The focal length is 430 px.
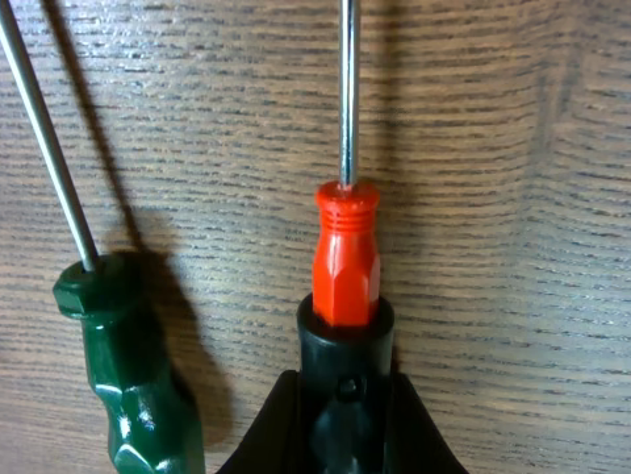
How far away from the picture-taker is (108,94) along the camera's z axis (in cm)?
7.8

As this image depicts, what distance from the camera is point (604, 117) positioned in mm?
63

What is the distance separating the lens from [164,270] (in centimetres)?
9.5

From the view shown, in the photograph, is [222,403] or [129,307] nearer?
[129,307]

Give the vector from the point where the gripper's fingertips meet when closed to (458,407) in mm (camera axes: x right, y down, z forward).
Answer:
(27, 6, 3)

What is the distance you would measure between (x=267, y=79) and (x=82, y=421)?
4.61 inches

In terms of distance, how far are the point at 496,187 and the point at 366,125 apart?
0.081 feet

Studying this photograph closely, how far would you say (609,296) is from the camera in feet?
0.25

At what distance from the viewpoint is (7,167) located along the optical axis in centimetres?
9.0

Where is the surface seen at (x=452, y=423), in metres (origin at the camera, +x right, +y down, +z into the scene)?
(0.033, 0.045, 0.101)

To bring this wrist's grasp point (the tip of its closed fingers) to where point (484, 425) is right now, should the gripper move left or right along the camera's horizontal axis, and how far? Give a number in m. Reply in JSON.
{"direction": "right", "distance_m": 0.034}

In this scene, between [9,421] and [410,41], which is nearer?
[410,41]

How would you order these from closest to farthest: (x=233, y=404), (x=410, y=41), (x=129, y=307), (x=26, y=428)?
(x=410, y=41)
(x=129, y=307)
(x=233, y=404)
(x=26, y=428)

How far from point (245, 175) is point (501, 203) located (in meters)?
0.05

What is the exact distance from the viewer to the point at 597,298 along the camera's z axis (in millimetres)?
78

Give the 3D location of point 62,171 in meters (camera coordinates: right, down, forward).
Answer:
(-0.046, -0.012, 0.080)

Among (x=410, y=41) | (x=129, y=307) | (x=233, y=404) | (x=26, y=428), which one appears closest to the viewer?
(x=410, y=41)

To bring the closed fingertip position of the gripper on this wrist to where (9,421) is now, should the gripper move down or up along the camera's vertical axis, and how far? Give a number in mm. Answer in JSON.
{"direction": "down", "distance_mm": 23}

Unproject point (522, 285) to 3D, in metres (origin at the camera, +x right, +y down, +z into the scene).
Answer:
(0.040, 0.009, 0.080)

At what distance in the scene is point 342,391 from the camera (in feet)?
0.24

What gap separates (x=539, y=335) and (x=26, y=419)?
0.15 m

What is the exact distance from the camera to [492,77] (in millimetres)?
64

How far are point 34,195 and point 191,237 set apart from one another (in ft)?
0.11

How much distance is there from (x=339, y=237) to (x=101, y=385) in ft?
0.21

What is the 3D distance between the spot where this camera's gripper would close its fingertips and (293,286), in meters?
0.03

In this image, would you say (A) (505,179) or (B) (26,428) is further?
(B) (26,428)

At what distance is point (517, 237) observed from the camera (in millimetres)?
75
